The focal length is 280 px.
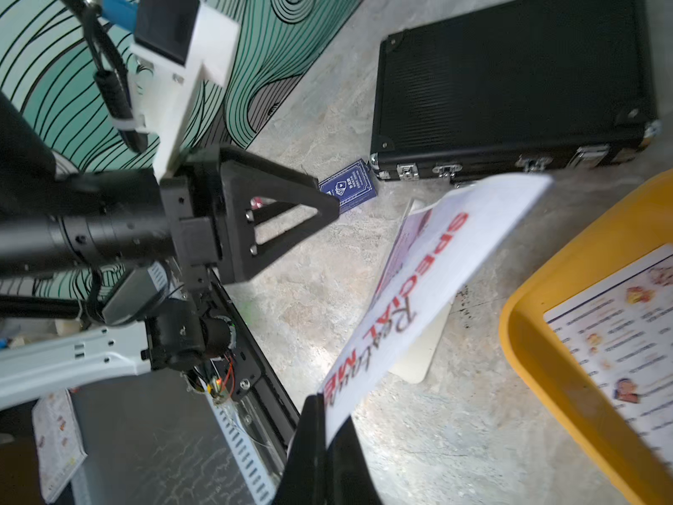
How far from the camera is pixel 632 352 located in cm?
30.7

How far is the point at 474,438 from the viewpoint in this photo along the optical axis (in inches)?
13.40

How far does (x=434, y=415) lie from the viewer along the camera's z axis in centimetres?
35.9

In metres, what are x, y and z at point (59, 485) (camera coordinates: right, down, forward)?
(-0.571, 0.447, 0.554)

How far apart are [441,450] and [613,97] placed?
1.341ft

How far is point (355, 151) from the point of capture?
481mm

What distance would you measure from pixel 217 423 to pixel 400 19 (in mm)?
725

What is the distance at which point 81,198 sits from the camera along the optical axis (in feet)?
0.48

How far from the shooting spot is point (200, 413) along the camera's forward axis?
47.6 cm

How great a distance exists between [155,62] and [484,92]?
0.37 metres

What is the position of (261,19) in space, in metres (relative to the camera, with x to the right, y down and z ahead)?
(-0.134, -0.387, 0.493)

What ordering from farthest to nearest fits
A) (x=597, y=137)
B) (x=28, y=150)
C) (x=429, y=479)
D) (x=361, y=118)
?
(x=361, y=118)
(x=429, y=479)
(x=597, y=137)
(x=28, y=150)

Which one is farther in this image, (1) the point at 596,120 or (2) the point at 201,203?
(1) the point at 596,120

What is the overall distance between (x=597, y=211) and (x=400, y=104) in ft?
0.87

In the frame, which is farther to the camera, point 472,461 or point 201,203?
point 472,461

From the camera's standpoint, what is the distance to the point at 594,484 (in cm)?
30.0

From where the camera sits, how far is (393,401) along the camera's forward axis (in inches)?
14.86
